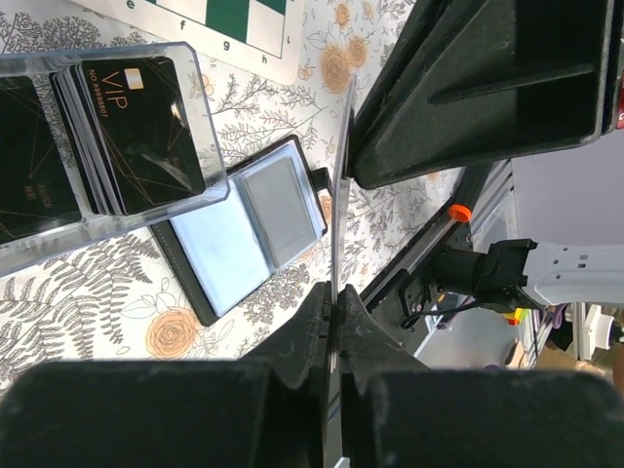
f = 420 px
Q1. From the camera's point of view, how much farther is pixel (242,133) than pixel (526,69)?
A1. about 22.2 cm

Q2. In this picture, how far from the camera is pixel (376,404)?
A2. about 3.3 cm

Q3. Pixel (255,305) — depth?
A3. about 37.8 cm

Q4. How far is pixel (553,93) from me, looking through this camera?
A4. about 13.4 cm

